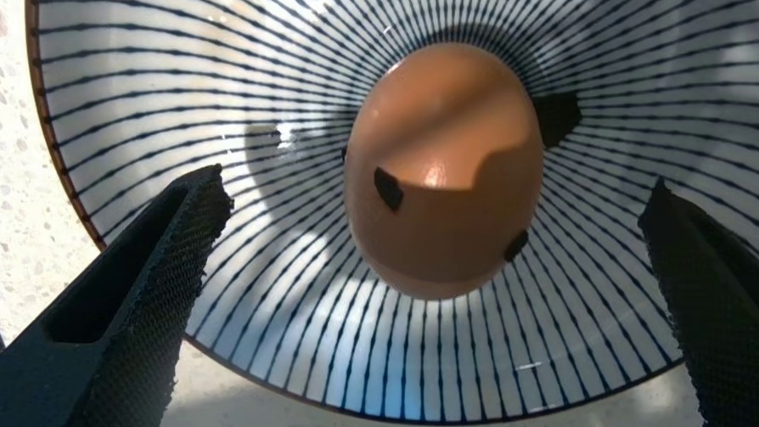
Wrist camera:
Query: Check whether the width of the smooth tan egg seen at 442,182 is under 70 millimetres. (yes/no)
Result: Yes.
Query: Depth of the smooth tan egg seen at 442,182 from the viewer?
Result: 10.8 centimetres.
